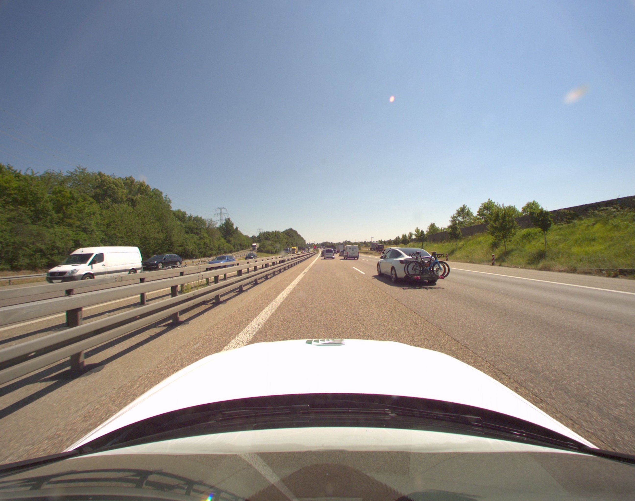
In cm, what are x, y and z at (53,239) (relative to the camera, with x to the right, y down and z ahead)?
(-3207, -115, 2835)

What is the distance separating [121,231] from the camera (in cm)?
3818

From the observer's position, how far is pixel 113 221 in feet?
130

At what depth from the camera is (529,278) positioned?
461 inches

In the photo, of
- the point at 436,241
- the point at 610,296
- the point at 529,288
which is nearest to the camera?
the point at 610,296

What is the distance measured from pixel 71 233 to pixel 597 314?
4677cm

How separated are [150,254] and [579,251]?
3589cm

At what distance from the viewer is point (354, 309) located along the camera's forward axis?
6077mm

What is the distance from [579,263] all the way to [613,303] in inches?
572

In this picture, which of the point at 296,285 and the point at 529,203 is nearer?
the point at 296,285

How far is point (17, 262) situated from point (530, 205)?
94.4m

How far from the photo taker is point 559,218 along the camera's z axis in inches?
1011

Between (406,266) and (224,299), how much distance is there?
6.83 m

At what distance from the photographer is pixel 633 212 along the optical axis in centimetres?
1867

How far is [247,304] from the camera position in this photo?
694 centimetres

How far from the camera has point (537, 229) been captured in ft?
87.7

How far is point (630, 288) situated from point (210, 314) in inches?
567

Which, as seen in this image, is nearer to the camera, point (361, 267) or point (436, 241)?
point (361, 267)

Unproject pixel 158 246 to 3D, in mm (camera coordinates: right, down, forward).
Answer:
(-34444, -511, 50210)

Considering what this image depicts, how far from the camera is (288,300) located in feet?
24.2

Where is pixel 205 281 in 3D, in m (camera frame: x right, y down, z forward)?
(-3.49, 0.95, 7.13)

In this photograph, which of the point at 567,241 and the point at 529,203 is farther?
the point at 529,203

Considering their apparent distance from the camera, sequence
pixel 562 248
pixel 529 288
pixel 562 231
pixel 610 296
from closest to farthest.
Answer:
pixel 610 296 < pixel 529 288 < pixel 562 248 < pixel 562 231
